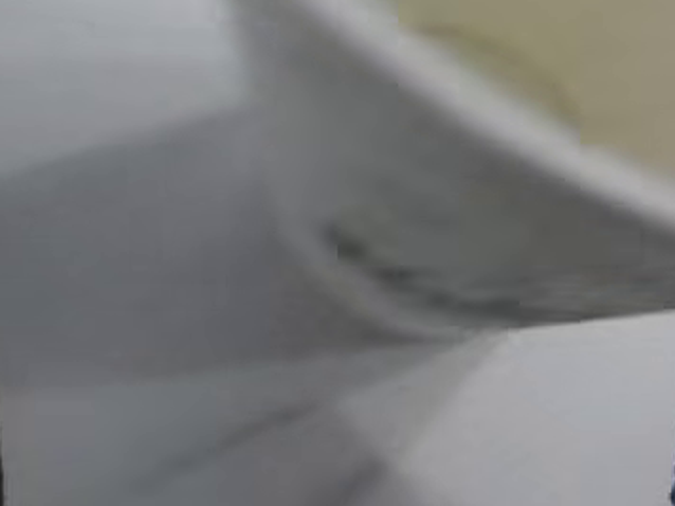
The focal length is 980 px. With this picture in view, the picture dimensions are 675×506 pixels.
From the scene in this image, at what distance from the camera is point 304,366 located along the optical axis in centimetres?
20.8

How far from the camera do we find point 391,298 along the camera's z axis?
174 mm

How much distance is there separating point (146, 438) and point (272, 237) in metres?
0.051

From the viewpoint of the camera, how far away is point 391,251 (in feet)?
0.482

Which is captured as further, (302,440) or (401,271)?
(302,440)

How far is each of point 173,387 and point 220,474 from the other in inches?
0.80

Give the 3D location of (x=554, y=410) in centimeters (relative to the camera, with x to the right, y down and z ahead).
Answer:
(4.7, 3.4, 21.1)

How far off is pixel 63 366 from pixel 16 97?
6.4 centimetres

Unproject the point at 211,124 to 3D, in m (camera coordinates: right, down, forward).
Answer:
(-0.029, -0.030, 0.226)

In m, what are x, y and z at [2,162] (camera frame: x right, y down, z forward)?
(-0.074, -0.020, 0.217)

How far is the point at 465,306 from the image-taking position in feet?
0.507

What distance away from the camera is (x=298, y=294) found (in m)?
0.214

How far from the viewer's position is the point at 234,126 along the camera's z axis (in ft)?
0.742

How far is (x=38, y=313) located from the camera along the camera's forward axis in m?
0.206

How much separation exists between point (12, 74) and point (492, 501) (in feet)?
0.467

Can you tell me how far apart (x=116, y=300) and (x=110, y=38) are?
2.54 inches

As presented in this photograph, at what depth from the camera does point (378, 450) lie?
0.669 ft

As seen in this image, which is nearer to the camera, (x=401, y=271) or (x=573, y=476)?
(x=401, y=271)

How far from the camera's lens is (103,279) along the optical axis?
21.0cm

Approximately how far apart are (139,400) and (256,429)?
25 mm

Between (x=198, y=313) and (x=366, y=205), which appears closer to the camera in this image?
(x=366, y=205)
